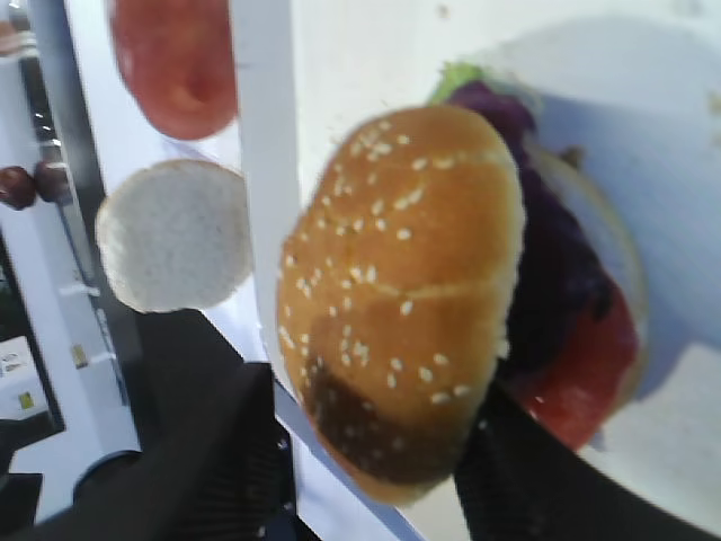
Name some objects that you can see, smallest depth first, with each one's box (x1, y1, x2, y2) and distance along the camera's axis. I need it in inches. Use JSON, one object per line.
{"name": "purple lettuce", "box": [445, 79, 612, 376], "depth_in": 4.5}
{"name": "white plate", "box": [235, 0, 721, 533], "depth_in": 4.9}
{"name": "red tomato", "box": [510, 287, 639, 450], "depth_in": 5.1}
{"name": "red tomato", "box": [112, 0, 238, 140], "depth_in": 9.4}
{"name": "dark red grape", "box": [0, 166, 36, 210], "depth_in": 39.5}

